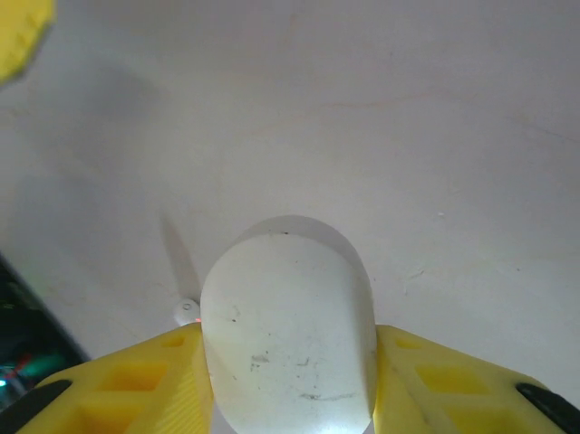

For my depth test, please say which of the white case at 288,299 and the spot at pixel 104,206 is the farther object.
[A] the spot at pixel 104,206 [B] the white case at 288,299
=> A
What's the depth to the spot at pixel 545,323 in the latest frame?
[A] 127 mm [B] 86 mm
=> A
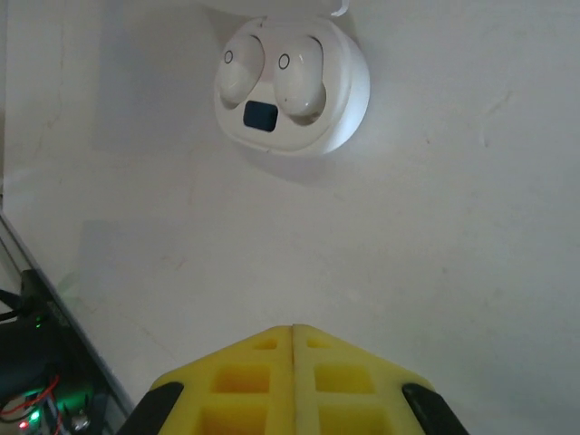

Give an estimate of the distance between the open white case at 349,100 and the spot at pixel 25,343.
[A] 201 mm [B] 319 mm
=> B
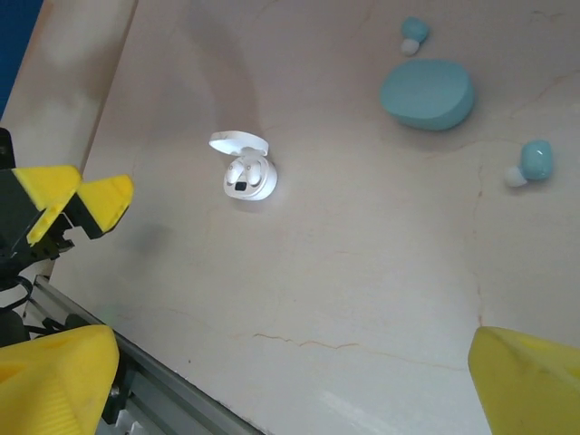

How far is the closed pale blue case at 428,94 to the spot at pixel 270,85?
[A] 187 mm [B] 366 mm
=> A
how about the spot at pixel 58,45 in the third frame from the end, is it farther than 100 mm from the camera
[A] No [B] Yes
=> B
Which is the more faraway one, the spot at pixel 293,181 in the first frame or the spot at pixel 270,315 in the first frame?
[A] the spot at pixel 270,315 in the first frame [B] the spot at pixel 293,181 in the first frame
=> B
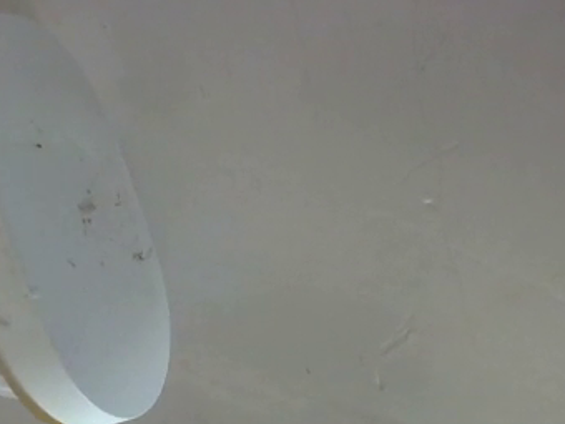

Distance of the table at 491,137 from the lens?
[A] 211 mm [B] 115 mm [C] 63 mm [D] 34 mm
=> B
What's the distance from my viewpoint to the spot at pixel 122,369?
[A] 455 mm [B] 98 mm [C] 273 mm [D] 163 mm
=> B
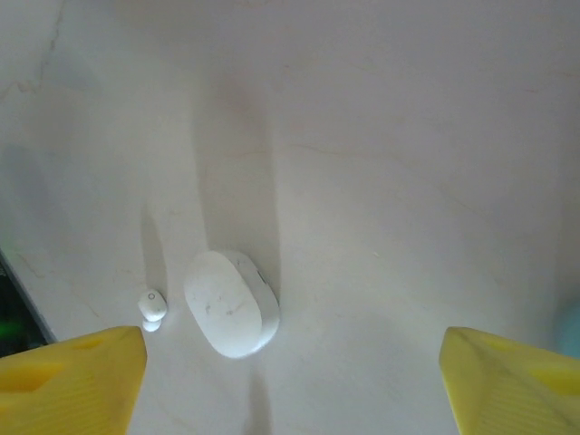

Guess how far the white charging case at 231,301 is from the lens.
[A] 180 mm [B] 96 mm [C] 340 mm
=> A
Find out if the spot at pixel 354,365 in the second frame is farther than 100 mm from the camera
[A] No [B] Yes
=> A
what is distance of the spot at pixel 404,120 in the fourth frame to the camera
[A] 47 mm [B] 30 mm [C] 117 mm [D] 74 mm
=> C
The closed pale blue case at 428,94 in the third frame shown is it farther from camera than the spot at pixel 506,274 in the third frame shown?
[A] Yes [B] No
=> A
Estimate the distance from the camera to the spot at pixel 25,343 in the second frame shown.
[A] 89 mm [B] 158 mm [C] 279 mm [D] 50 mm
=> C
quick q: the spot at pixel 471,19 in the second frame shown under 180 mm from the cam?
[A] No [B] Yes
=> B
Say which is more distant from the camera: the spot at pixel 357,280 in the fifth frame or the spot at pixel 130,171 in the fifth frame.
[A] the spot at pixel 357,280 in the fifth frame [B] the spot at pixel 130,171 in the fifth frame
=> B
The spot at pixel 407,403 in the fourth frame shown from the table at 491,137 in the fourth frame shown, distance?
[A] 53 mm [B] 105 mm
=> A
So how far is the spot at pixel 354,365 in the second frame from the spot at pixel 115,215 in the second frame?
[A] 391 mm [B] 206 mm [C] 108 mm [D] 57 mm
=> B
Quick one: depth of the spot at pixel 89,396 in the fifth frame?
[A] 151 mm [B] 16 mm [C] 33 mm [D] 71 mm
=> D
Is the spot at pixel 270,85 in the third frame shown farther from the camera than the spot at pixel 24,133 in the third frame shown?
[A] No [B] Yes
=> A
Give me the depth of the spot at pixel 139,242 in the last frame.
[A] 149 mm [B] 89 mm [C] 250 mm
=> C
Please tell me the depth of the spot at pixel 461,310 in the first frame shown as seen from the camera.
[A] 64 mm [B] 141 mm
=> B
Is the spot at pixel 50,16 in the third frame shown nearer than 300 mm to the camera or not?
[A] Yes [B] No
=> B
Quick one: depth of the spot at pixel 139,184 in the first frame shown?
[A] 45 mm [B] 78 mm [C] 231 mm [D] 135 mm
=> C
